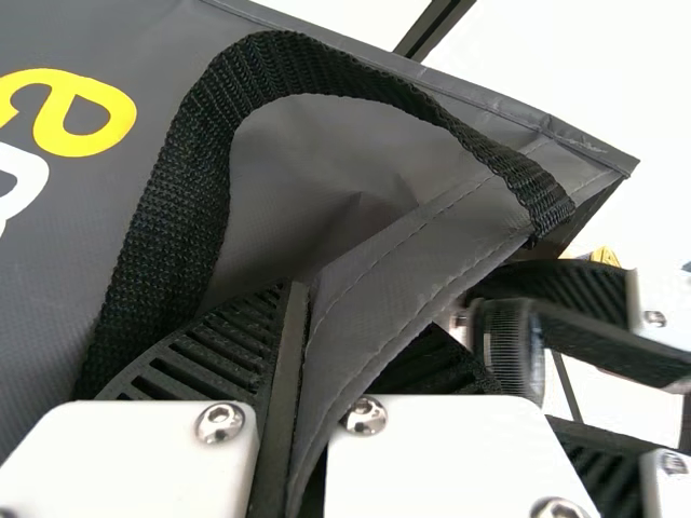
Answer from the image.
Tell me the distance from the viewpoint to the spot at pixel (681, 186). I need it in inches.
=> 24.6 inches
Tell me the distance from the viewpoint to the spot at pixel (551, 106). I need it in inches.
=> 22.6 inches
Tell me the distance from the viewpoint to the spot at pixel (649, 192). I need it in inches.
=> 26.0 inches
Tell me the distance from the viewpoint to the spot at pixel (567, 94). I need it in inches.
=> 21.7 inches
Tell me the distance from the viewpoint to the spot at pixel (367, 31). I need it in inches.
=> 14.8 inches
